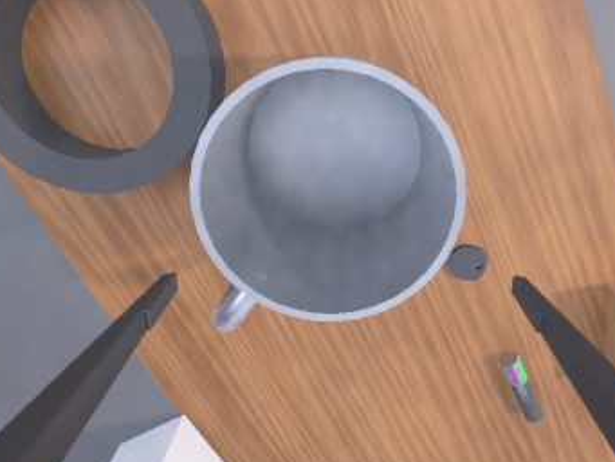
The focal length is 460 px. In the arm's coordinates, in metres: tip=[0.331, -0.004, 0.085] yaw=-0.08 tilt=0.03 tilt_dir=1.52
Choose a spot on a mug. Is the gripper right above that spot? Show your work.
Mug: pixel (325, 192)
Where the gripper would land: (346, 181)
Error right in the picture: about -0.010 m
Error up in the picture: about -0.006 m
Picture right, in the arm's axes = (cos(yaw), sin(yaw)) = (cos(-0.08), sin(-0.08)) = (0.997, -0.080)
Picture up, in the arm's axes = (-sin(yaw), cos(yaw)) = (0.080, 0.997)
Move = error right * picture right + error up * picture up = -0.010 * (0.997, -0.080) + (-0.006) * (0.080, 0.997) = (-0.010, -0.005) m
Goal = tip + move = (0.331, -0.004) + (-0.010, -0.005) = (0.321, -0.009) m
Distance to move = sqrt((-0.010)^2 + (-0.005)^2) = 0.011 m
Lined up (within 0.02 m)? 0.011 < 0.02, so yes
